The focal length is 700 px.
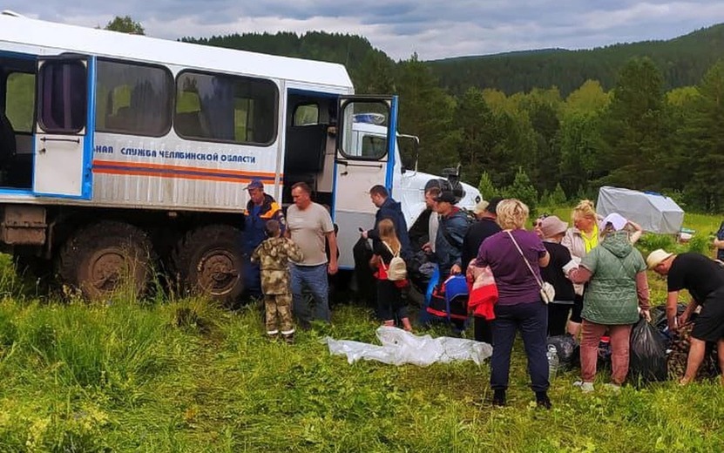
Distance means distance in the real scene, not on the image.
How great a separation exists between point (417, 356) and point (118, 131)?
402 cm

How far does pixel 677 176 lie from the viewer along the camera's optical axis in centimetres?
5128

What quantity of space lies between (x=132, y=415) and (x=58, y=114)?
3655 millimetres

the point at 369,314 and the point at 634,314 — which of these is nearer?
the point at 634,314

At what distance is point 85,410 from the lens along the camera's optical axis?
452 centimetres

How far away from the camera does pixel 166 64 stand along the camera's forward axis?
310 inches

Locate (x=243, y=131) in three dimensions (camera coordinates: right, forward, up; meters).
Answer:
(-1.41, 8.35, 1.13)

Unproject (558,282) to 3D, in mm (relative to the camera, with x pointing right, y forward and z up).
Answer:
(1794, 6445, -514)

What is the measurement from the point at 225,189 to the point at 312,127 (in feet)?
5.98

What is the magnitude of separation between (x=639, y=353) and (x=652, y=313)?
1224 mm

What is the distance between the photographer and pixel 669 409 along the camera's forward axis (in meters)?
5.16

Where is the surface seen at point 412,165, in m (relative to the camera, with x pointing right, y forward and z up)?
(0.76, 10.55, 0.91)

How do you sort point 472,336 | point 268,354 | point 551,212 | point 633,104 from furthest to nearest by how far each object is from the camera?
1. point 633,104
2. point 551,212
3. point 472,336
4. point 268,354

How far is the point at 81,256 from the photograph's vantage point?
7.64m

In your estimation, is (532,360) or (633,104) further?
(633,104)

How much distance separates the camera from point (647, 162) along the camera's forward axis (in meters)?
52.0

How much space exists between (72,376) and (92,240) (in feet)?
9.57

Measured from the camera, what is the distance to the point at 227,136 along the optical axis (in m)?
8.25

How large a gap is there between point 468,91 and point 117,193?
4901cm

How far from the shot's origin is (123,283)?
7.66 m

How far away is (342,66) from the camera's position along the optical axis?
9.30 metres

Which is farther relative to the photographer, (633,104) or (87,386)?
(633,104)

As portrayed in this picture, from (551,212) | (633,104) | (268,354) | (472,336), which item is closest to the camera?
(268,354)
